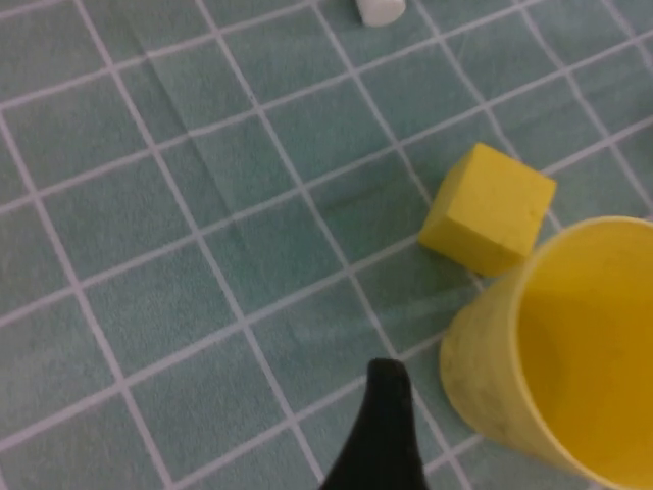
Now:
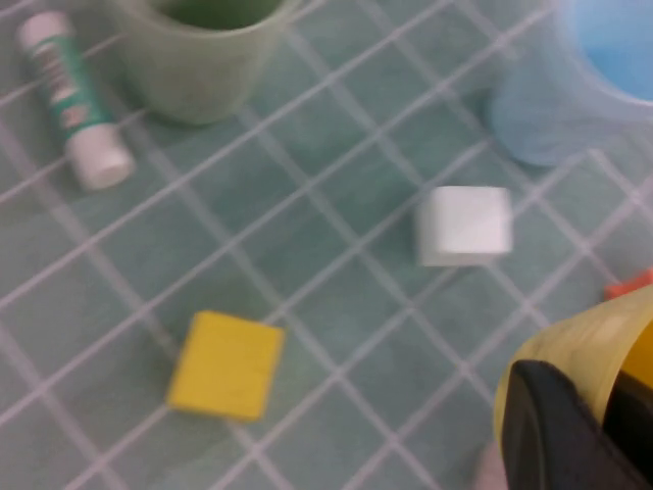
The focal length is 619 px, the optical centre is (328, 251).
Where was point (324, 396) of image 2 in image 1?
hidden
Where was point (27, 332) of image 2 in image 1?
[291, 139]
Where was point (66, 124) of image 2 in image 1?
out of view
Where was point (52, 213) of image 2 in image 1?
[326, 37]
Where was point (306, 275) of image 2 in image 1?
[552, 153]
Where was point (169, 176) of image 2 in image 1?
[434, 29]
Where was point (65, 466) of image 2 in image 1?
[312, 268]
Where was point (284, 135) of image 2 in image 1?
[546, 16]
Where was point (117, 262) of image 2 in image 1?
[378, 97]
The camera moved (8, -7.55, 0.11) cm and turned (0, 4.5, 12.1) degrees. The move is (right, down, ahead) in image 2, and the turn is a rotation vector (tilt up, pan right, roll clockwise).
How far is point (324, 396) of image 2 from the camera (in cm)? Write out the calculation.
Match in image 1: hidden, so can't triangulate
Estimated depth: about 28.1 cm
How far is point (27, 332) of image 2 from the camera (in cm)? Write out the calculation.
Match in image 1: (291, 139)
Lens distortion: small
Corrected for the turn = (291, 139) rotated by (0, -4.5, -12.1) degrees = (219, 153)
Disparity in x = 219 - 27 = 192 px
Pixels from centre = 219 - 328 = -109 px
Depth = (focal length * move right - pixels from centre * move ahead) / disparity = (619 * 8 - (-109) * 0.11) / 192 = (4952 - (-11.99)) / 192 = 4963.99 / 192 = 25.9 cm
